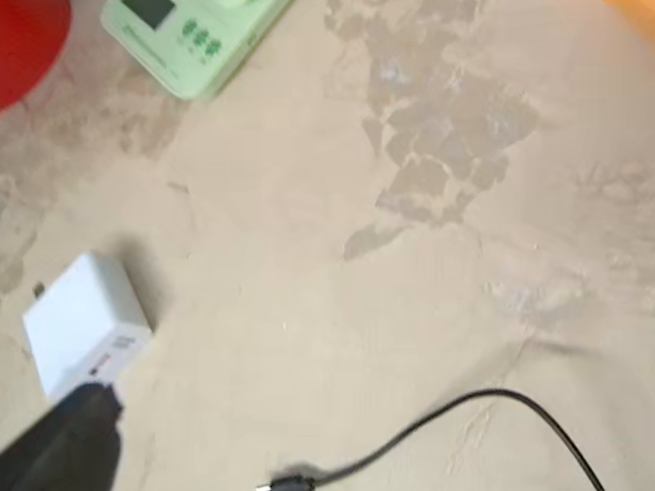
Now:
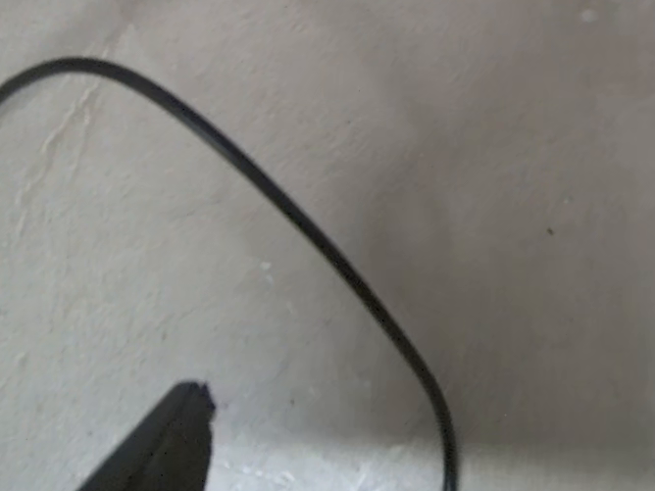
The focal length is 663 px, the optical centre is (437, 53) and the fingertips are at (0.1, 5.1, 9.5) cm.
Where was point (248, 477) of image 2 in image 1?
out of view
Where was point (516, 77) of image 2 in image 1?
out of view
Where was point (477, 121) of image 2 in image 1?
out of view
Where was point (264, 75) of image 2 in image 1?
[580, 412]
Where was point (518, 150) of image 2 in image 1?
out of view
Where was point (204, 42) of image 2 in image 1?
[551, 387]
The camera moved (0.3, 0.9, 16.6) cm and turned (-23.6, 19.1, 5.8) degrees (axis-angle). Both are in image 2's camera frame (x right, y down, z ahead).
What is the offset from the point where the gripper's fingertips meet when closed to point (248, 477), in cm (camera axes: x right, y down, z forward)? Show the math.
In image 1: out of view, so can't triangulate
Depth ≈ 12.9 cm
Right of the camera ≈ -3.7 cm
Down from the camera ≈ 7.7 cm
Offset = (right, down, depth) - fingertips = (-3.7, 7.7, 12.9) - (0.1, 5.1, 9.5) = (-3.8, 2.6, 3.4) cm
Would closing now pinch that exact spot? no
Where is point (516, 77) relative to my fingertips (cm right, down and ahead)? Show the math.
In image 1: out of view, so can't triangulate
Depth ≈ 13.1 cm
Right of the camera = (x - centre x) · depth / focal length = (516 - 437) · 13.1 / 663 = 1.6 cm
Down from the camera = (y - centre y) · depth / focal length = (77 - 53) · 13.1 / 663 = 0.5 cm
Offset = (right, down, depth) - fingertips = (1.6, 0.5, 13.1) - (0.1, 5.1, 9.5) = (1.5, -4.6, 3.6) cm
Would closing now pinch that exact spot? no
